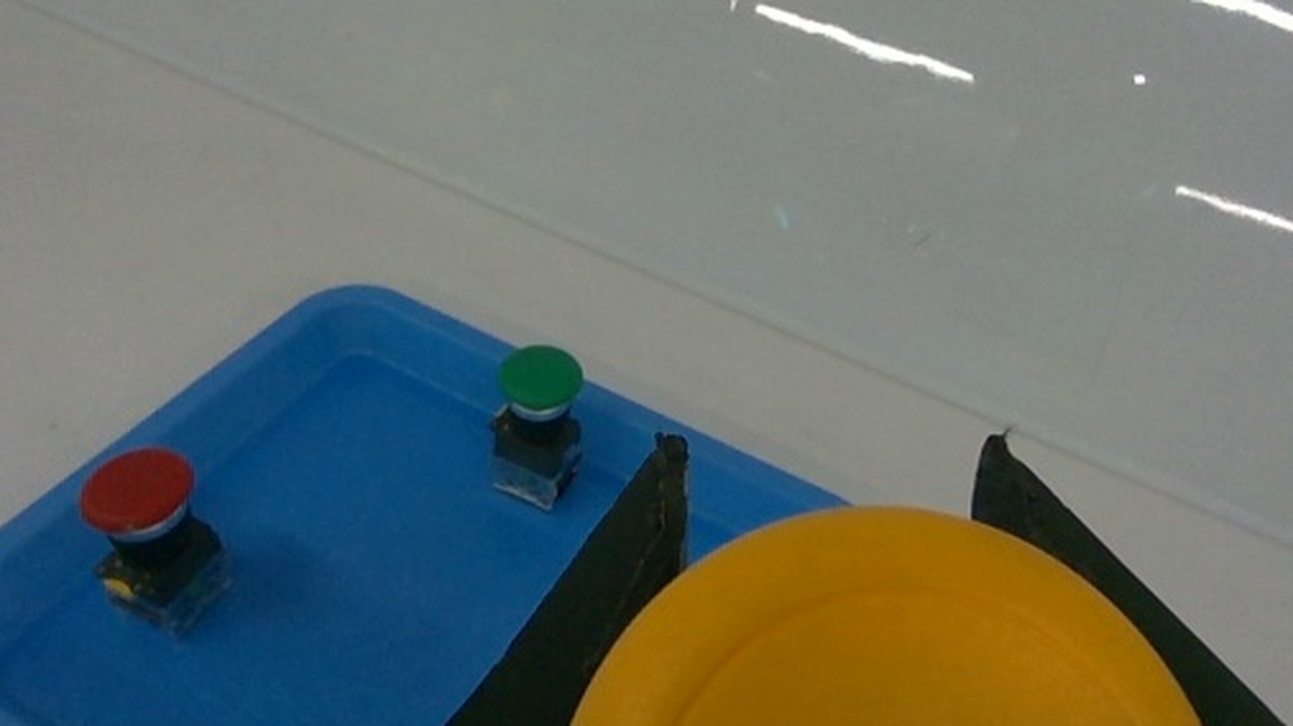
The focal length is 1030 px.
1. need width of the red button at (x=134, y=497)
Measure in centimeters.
3.8 cm
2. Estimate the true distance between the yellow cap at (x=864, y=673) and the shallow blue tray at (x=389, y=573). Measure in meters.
0.430 m
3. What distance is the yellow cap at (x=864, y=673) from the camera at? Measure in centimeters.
6.4 cm
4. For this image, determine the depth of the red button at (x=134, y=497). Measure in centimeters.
37.5 cm
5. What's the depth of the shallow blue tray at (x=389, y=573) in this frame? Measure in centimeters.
44.8 cm
